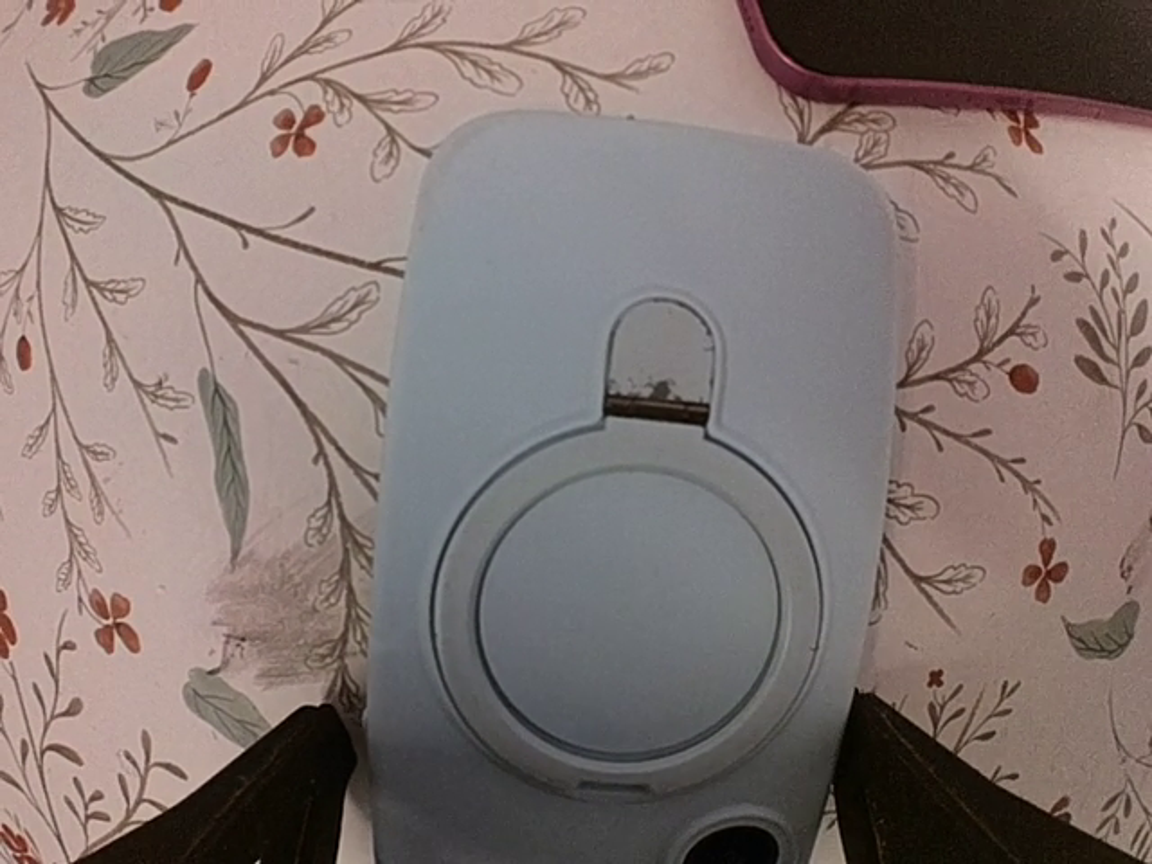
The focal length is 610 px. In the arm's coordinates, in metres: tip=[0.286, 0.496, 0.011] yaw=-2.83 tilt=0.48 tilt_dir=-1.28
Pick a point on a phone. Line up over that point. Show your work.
Phone: pixel (1041, 54)
Where the gripper would land: (587, 742)
Offset right in the image ≈ 0.103 m
Offset up in the image ≈ 0.130 m
Image right, in the arm's axes = (cos(yaw), sin(yaw)) = (cos(-2.83), sin(-2.83)) = (-0.952, -0.307)
Image up, in the arm's axes = (-sin(yaw), cos(yaw)) = (0.307, -0.952)
Move = offset right × image right + offset up × image up = 0.103 × (-0.952, -0.307) + 0.130 × (0.307, -0.952) = (-0.058, -0.155) m
New position = tip + move = (0.286, 0.496) + (-0.058, -0.155) = (0.228, 0.341) m
Length of the move = √((-0.058)² + (-0.155)²) = 0.165 m
Lined up before moving (within 0.02 m)? 0.165 ≥ 0.02, so no
